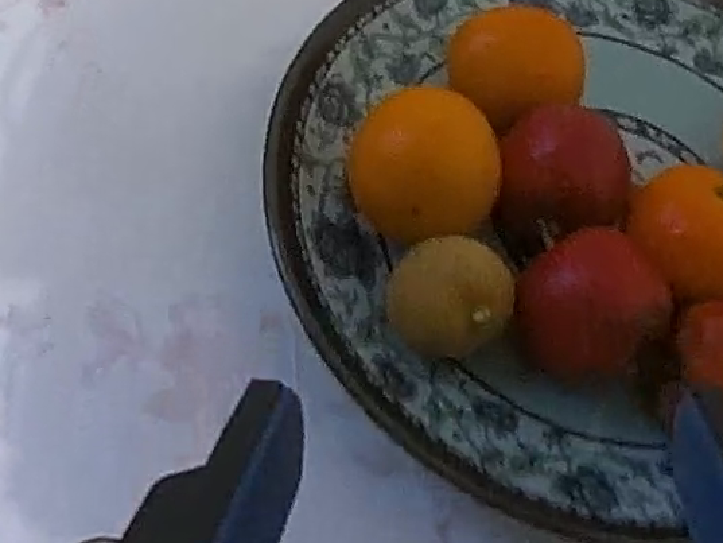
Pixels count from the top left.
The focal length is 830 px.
Q1. I need to know whether the kiwi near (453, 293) is too wide for fingers that open to 10 mm. Is it? Answer yes or no.
A1. yes

Q2. To land on the red apple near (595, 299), should the blue-patterned plate near (677, 55) move up or down on screen?
A2. down

Q3. Would getting the kiwi to the blue-patterned plate near (677, 55) involve moving it closer to the camera or farther from the camera?
A3. farther

Q4. From the red apple near (595, 299) to the kiwi near (453, 293): what is the 3D move in camera-relative left/right, up/down and forward/back? I need it in millimeters. A rough figure will do.
A4. left: 28 mm, up: 2 mm and back: 1 mm

Q5. Going by the photo, to move the blue-patterned plate near (677, 55) to where the kiwi is, would you go right or left?
A5. left

Q6. Quick one: the red apple wider than 16 mm? Answer yes or no.
A6. yes

